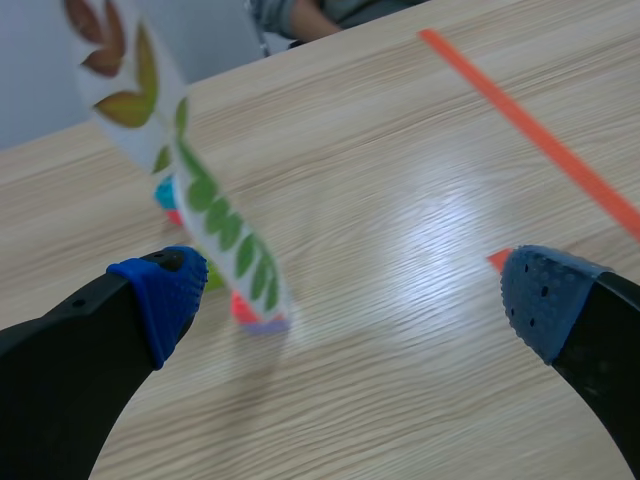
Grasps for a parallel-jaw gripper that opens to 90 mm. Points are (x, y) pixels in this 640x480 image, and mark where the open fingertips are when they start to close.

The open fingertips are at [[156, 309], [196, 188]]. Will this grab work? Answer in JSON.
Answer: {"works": false, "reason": "finger_hits_object"}

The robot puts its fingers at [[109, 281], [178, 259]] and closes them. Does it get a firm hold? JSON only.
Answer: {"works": false, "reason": "misses"}

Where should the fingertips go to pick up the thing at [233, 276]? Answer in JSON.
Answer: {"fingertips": [[175, 219], [240, 201]]}

